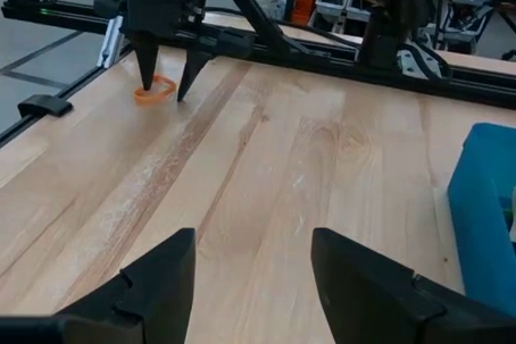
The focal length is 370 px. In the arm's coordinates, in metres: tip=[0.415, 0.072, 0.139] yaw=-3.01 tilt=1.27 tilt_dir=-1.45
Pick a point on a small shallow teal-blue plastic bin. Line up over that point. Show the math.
Small shallow teal-blue plastic bin: pixel (508, 153)
Where the gripper would land: below the image
Offset right in the image ≈ 0.254 m
Offset up in the image ≈ 0.199 m
Image right, in the arm's axes = (cos(yaw), sin(yaw)) = (cos(-3.01), sin(-3.01)) = (-0.991, -0.131)
Image up, in the arm's axes = (-sin(yaw), cos(yaw)) = (0.131, -0.991)
Move = offset right × image right + offset up × image up = 0.254 × (-0.991, -0.131) + 0.199 × (0.131, -0.991) = (-0.226, -0.230) m
Target = tip + move = (0.415, 0.072) + (-0.226, -0.230) = (0.189, -0.158) m
Distance to move = √((-0.226)² + (-0.230)²) = 0.322 m
Lined up before the move (within 0.02 m)? 0.322 ≥ 0.02, so no
